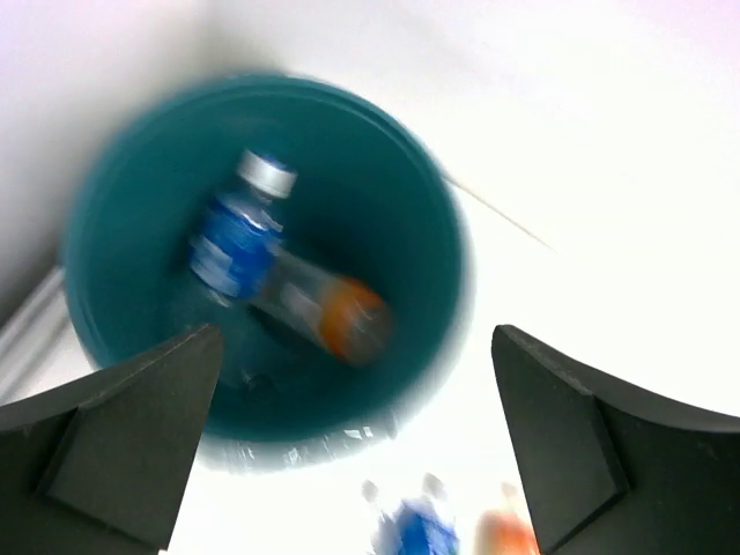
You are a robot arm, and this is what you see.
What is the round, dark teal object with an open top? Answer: It is a bin or bucket-like container.
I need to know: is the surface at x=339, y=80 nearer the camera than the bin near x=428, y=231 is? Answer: No.
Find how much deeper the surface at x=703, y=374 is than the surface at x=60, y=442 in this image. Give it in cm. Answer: 65.2 cm.
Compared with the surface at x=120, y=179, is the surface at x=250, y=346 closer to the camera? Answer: No.
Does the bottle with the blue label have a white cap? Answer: Yes, the bottle with the blue label has a white cap.
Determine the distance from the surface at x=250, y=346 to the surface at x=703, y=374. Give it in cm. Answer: 71.6 cm.
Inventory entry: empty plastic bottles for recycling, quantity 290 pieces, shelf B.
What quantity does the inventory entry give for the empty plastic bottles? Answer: 290 pieces
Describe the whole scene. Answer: A wrist or gripper camera looks down into a round teal container holding a couple of plastic bottles, one with a blue label and one with an orange part. The container stands on a bright white surface, with blurry blue and orange items near the bottom edge. Two dark gripper fingers come in from the lower left and right.
